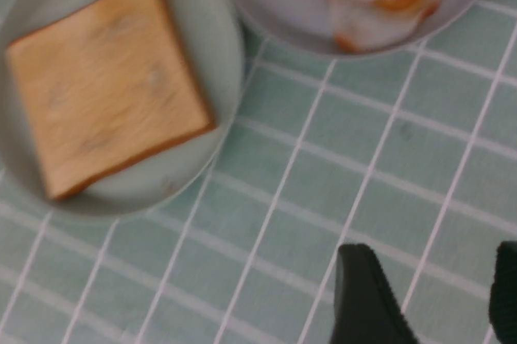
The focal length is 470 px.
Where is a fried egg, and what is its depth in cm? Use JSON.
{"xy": [372, 26], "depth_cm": 29.4}
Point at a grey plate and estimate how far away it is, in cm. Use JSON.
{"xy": [280, 1], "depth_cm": 31.6}
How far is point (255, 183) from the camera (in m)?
0.312
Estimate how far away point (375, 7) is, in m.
0.296
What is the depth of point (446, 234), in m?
0.285
